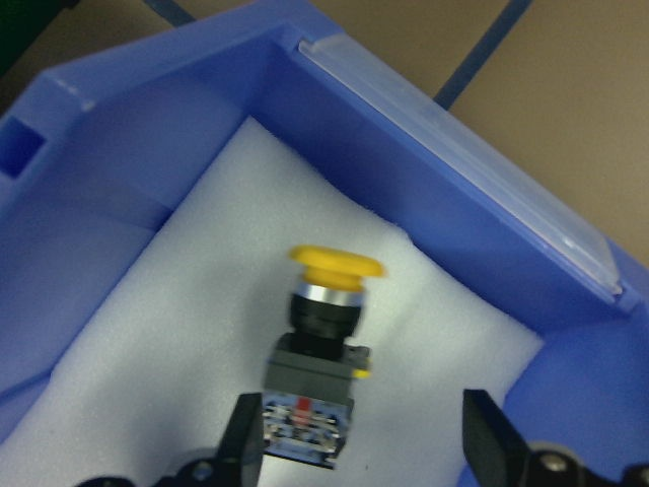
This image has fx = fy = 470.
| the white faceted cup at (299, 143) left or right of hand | not in frame |
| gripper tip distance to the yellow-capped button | 0.03 metres |
